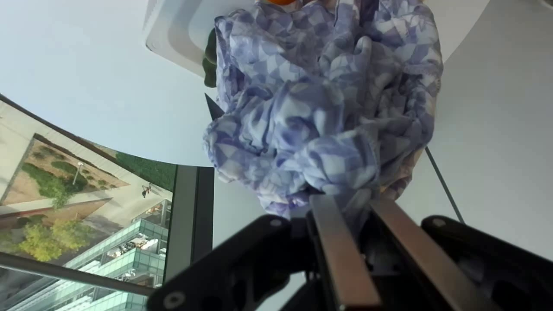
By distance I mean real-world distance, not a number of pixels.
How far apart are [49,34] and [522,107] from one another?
1.325 metres

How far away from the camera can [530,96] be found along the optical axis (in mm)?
1067

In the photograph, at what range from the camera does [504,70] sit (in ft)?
3.780

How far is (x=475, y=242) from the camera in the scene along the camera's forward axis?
0.096 metres

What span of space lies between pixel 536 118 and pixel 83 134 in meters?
1.341

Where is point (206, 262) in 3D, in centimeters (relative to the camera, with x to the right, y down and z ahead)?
(-2.1, 3.1, 9.2)

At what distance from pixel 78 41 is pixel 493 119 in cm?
122.5

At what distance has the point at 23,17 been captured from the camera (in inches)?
21.04

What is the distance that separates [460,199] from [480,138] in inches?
9.09

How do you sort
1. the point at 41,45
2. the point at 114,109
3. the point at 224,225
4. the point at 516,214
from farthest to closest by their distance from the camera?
the point at 224,225 → the point at 516,214 → the point at 114,109 → the point at 41,45

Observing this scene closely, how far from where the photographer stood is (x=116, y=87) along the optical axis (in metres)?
0.672

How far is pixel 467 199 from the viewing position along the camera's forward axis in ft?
3.376

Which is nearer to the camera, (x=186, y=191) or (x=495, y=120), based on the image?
(x=495, y=120)

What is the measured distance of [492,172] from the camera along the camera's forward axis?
102.5 centimetres

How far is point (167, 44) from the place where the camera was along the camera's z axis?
42.7cm

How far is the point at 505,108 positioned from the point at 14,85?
139.3 cm

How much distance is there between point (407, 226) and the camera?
104 mm

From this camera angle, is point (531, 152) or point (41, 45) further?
point (531, 152)

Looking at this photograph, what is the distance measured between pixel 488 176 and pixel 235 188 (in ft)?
3.474

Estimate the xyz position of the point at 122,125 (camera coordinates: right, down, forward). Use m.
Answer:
(-0.377, -0.076, 0.768)

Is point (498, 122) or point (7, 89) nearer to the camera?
point (7, 89)

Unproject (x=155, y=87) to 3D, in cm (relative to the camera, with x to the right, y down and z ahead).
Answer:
(-26.1, -15.0, 67.7)

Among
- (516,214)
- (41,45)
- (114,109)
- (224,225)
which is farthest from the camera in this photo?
(224,225)
